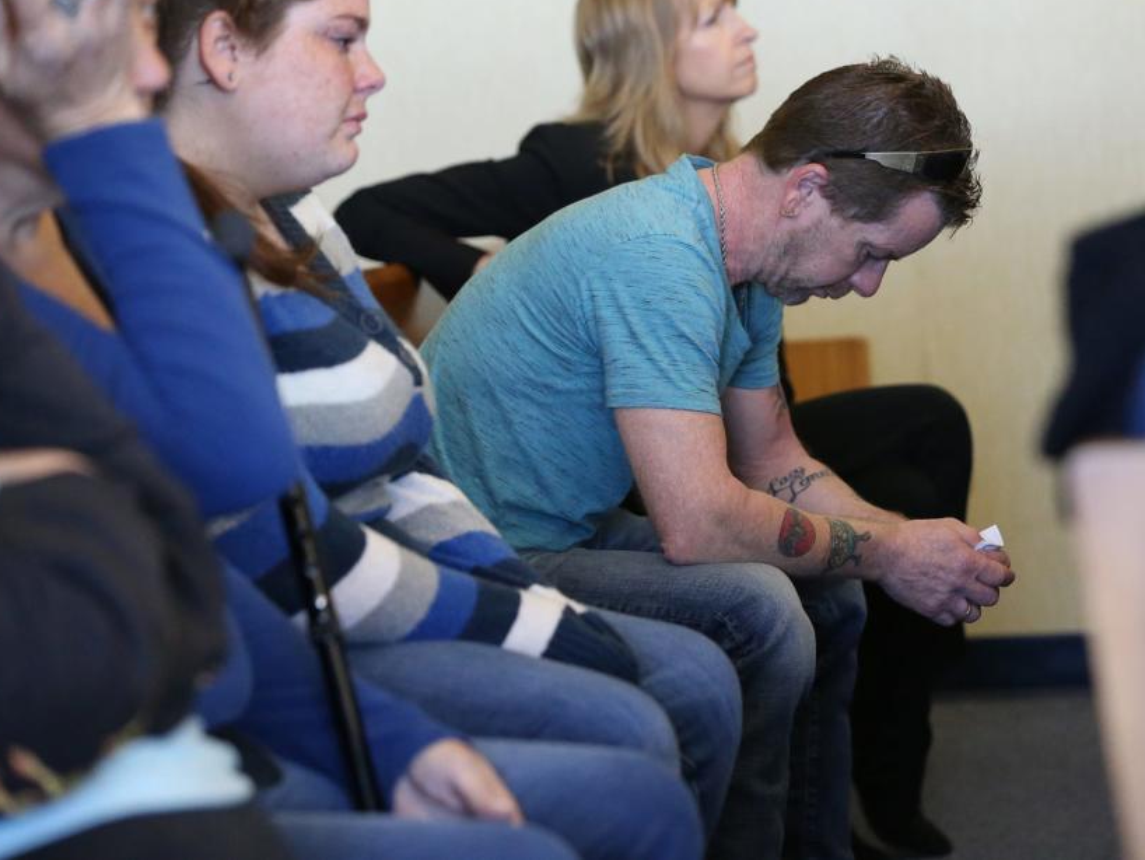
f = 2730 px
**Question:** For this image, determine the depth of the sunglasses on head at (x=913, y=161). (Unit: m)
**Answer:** Approximately 2.570 m.

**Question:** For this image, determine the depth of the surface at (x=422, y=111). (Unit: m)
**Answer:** Approximately 3.521 m.

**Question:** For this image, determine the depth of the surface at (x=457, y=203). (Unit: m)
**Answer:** Approximately 3.136 m.

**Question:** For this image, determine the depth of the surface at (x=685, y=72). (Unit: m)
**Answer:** Approximately 3.209 m.

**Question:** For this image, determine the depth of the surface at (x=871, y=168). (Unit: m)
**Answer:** Approximately 2.570 m.

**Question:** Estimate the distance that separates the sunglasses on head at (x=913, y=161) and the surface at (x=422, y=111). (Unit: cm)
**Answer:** Approximately 109.8 cm.

